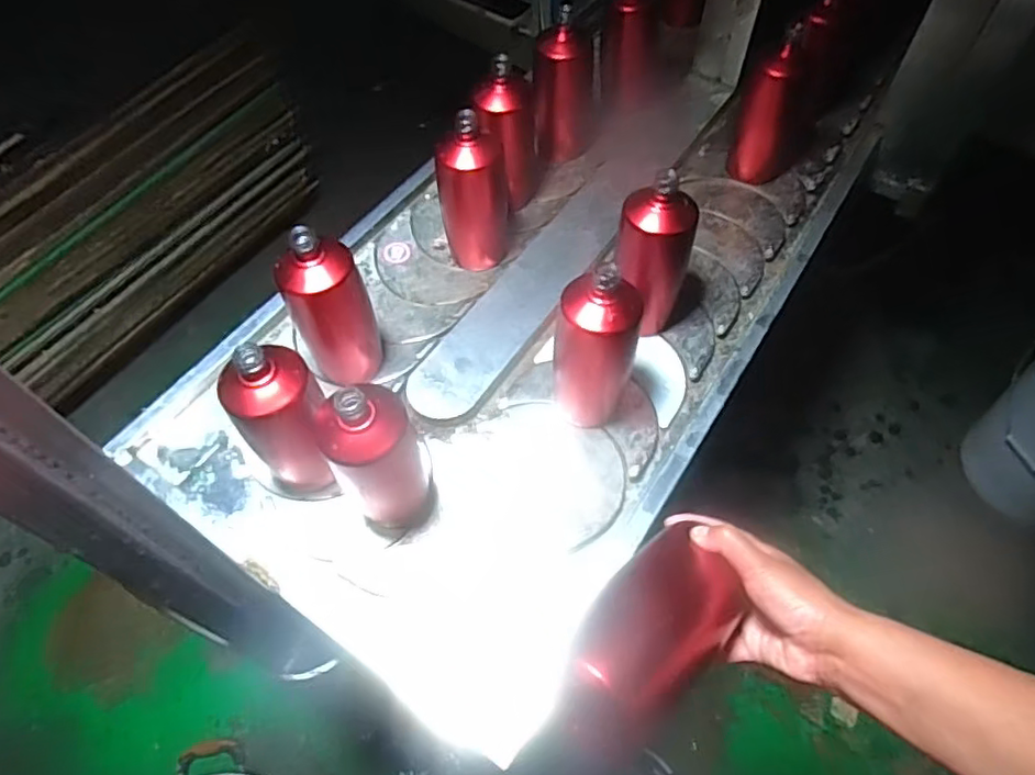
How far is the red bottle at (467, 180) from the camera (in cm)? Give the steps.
Edges: (460, 109), (485, 270)
Real span: about 19.9 cm
Apparent span = sqrt((485 - 460)^2 + (270 - 109)^2) = 163 px
Focal length: about 670 px
Distance = focal length * real span / apparent span = 670 * 19.9 / 163 = 81.8 cm
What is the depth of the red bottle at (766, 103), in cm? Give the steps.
Edges: (798, 22), (758, 185)
Real span: about 22.8 cm
Apparent span = sqrt((798 - 758)^2 + (185 - 22)^2) = 168 px
Distance = focal length * real span / apparent span = 670 * 22.8 / 168 = 90.9 cm
